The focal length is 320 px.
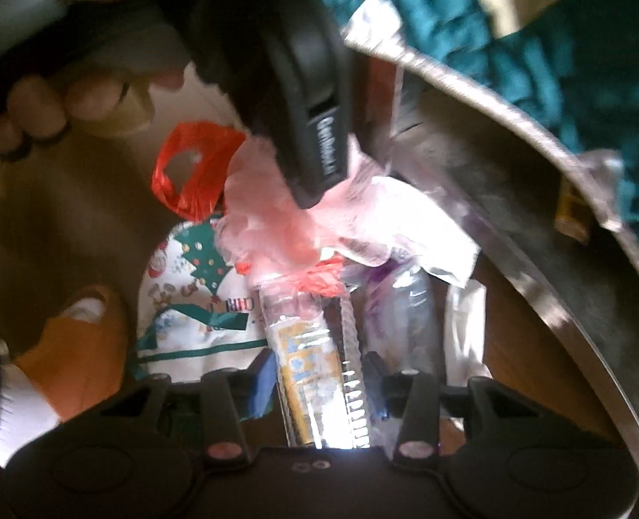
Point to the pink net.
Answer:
(273,228)

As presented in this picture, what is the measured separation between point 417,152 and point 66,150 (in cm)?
57.7

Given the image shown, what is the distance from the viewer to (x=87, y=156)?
0.409m

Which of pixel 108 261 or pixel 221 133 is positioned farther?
pixel 108 261

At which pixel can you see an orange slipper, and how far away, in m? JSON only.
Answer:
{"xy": [75, 346], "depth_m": 0.223}

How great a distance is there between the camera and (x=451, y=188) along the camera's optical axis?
0.224m

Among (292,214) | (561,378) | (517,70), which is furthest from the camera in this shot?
(561,378)

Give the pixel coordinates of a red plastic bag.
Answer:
(194, 168)

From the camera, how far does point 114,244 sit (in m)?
0.334

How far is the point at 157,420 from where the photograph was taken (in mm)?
61

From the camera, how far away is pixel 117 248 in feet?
1.087

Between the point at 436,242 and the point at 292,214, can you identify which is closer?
the point at 292,214

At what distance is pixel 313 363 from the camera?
221 mm

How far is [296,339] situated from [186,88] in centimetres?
45.1

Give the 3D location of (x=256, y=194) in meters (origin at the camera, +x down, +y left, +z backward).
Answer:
(-0.040, 0.038, -0.194)

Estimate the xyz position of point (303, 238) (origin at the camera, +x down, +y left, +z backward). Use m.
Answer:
(-0.013, 0.010, -0.201)

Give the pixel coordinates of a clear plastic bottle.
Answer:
[315, 355]

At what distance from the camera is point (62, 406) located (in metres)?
0.188

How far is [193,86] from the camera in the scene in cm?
44.6

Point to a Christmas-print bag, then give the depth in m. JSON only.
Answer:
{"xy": [189, 280], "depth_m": 0.273}

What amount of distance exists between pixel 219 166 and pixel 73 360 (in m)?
0.221

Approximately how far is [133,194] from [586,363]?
19.97 inches
